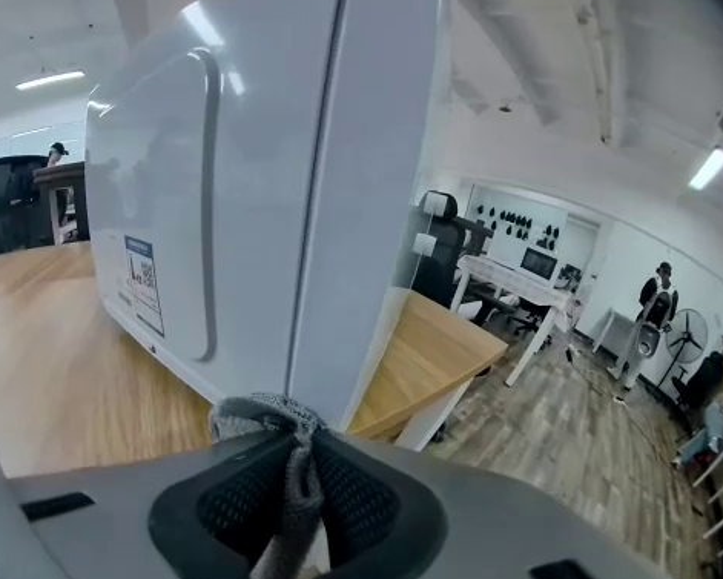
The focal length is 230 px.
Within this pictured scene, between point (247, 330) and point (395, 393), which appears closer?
point (247, 330)

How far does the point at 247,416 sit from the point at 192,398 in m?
0.090

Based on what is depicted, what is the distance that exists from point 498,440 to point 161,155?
1.675 metres

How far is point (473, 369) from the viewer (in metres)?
0.296

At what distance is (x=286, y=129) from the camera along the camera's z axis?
6.5 centimetres

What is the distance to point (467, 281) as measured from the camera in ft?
6.434

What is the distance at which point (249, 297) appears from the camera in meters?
0.096

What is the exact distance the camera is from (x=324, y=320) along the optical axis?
91 mm

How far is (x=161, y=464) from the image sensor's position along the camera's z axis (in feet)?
0.145

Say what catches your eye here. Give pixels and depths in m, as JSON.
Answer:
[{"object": "microwave", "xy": [266, 158], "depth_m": 0.069}, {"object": "grey cloth", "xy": [275, 420], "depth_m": 0.091}]

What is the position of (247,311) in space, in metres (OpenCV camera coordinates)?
(-0.052, 0.009, 0.098)

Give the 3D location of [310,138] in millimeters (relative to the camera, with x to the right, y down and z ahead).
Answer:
(-15, -51, 71)

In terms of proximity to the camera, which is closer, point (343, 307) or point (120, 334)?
point (343, 307)

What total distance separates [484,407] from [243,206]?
174.2 cm

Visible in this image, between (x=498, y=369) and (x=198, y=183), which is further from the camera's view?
(x=498, y=369)

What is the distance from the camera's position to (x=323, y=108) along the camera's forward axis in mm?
71

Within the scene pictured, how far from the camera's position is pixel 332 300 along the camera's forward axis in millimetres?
89

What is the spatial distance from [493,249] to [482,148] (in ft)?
12.765
